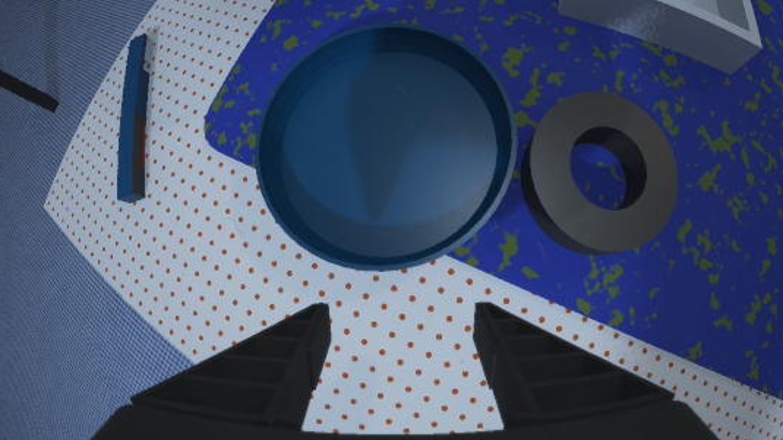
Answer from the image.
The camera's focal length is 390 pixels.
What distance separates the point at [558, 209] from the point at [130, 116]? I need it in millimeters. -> 210 mm
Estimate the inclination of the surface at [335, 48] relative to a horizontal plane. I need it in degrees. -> 77 degrees
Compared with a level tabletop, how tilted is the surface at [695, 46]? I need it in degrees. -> 90 degrees
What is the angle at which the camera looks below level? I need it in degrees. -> 78 degrees
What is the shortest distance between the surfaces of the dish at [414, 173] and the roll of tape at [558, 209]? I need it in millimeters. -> 5 mm
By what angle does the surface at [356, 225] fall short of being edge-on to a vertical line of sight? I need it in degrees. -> 90 degrees
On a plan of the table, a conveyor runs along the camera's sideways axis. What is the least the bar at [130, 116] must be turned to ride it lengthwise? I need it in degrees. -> 79 degrees
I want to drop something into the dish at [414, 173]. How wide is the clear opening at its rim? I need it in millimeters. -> 96 mm
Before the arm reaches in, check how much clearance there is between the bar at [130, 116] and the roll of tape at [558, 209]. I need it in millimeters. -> 181 mm
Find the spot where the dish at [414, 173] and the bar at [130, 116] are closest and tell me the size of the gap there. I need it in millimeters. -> 79 mm
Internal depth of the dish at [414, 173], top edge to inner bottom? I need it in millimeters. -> 14 mm
